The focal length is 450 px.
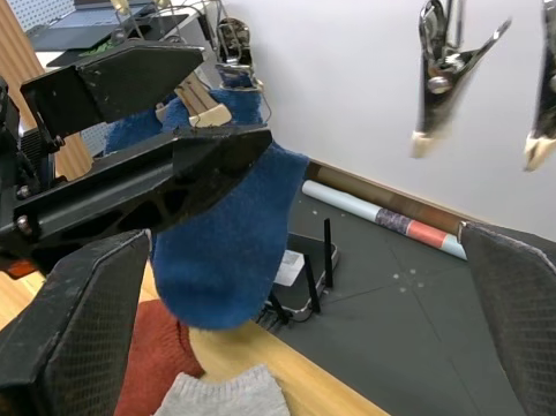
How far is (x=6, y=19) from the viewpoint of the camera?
1.388 ft

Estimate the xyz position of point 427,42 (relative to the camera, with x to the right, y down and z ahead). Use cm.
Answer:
(4.5, -5.0, 13.6)

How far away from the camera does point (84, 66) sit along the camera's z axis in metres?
0.18

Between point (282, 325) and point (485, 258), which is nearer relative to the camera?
point (485, 258)

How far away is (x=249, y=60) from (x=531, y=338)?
0.560ft

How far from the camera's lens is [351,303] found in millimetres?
1086

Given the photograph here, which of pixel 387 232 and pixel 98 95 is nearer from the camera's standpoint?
pixel 98 95

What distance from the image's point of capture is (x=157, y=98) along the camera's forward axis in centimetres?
20.0

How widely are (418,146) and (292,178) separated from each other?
0.340 ft

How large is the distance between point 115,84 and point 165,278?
12.4 cm

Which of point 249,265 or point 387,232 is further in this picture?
point 387,232

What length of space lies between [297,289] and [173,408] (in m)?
0.75

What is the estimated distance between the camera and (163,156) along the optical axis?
0.431 ft

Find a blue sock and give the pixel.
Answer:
(216, 231)

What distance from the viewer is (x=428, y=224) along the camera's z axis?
1202 mm

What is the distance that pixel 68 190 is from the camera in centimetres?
12.5

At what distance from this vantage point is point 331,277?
1069mm

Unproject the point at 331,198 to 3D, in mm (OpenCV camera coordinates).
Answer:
(159, -28, 1359)
